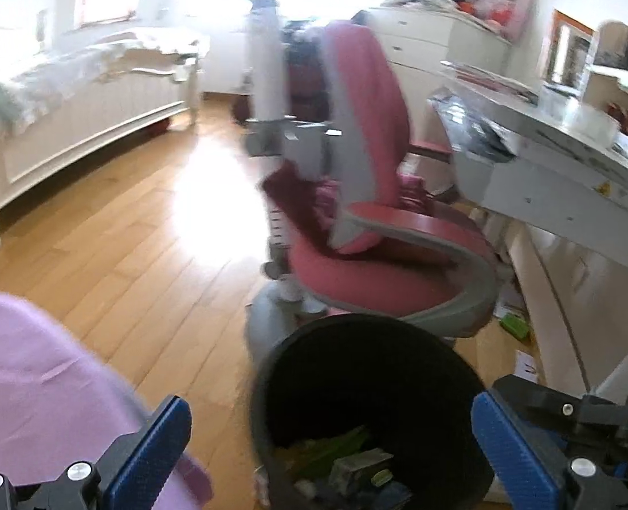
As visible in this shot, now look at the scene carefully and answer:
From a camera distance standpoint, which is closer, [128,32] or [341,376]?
[341,376]

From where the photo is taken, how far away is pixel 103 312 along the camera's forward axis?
943 millimetres

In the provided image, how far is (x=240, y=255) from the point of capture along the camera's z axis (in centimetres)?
126.8

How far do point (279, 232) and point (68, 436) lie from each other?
2.082 feet

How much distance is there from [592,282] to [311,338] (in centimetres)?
88.5

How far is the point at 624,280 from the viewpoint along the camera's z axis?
0.62m

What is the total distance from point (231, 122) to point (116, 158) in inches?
41.34

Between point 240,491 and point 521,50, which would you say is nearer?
point 240,491

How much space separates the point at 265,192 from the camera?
0.58m

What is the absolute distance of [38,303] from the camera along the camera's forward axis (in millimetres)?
914

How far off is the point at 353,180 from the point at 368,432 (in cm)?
39.9

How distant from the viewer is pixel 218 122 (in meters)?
2.65

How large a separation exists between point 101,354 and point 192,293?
353 mm

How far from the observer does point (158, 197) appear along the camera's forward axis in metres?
1.55

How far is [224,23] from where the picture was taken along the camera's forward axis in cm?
289.9

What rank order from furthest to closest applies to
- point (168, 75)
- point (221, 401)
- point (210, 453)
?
1. point (168, 75)
2. point (221, 401)
3. point (210, 453)

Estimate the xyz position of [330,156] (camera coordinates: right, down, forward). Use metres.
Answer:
(0.025, -0.156, 0.547)

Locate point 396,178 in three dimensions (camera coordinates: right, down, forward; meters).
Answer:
(0.113, -0.109, 0.480)

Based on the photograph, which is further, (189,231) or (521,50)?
(521,50)

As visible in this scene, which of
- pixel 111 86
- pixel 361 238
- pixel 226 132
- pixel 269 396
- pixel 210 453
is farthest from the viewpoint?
pixel 226 132

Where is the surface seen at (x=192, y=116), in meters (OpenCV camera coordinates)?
(-0.952, -1.112, 2.530)

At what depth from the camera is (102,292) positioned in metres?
1.01

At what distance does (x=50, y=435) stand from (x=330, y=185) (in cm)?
56.5
